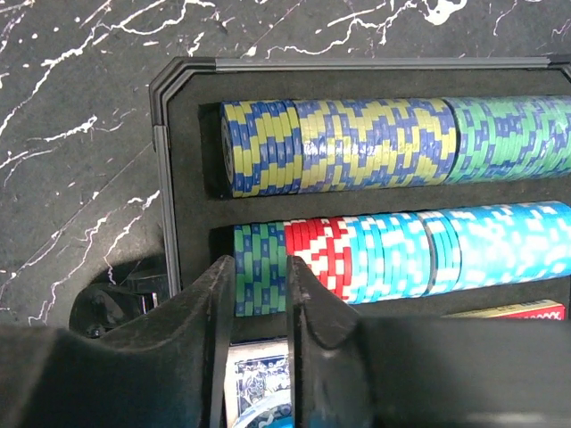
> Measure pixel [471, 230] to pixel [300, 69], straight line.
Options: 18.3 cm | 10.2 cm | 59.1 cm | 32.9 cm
10.2 cm
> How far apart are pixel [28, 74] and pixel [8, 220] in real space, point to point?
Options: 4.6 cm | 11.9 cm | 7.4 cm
7.4 cm
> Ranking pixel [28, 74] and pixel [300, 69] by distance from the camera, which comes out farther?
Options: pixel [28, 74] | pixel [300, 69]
pixel [28, 74]
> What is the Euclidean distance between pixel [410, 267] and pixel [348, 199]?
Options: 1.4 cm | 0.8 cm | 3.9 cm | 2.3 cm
3.9 cm
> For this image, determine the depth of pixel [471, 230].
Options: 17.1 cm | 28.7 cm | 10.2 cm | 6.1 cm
17.1 cm
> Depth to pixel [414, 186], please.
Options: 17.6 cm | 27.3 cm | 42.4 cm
17.6 cm
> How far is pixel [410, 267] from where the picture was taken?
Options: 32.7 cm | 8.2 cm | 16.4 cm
16.4 cm
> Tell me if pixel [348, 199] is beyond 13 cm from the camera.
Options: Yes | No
Yes
